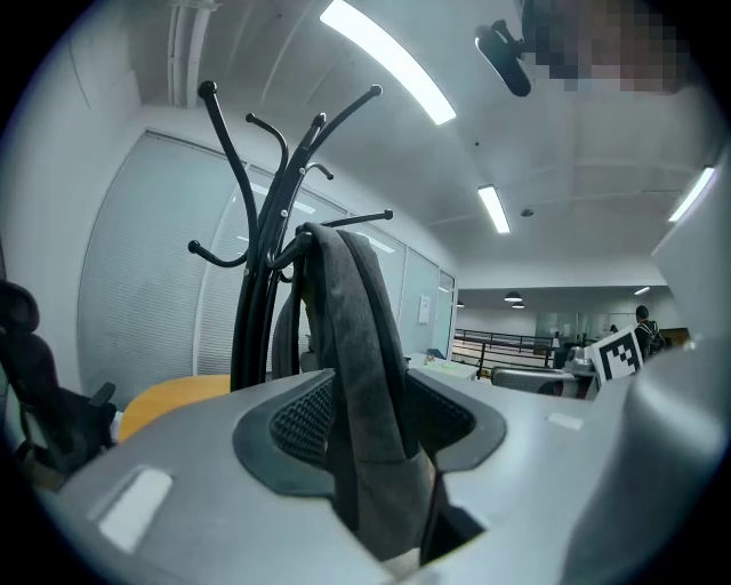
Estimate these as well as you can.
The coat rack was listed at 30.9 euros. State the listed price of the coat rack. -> 30.9 euros
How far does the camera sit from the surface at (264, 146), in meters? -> 1.14
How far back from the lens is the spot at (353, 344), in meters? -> 0.11
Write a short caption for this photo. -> A wide-angle view of an office with grey fabric hanging from a black coat rack.
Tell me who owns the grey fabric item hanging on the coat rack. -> Can't tell from the photo
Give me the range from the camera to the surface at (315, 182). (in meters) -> 1.50
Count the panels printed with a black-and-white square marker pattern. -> There is one panel with that pattern.
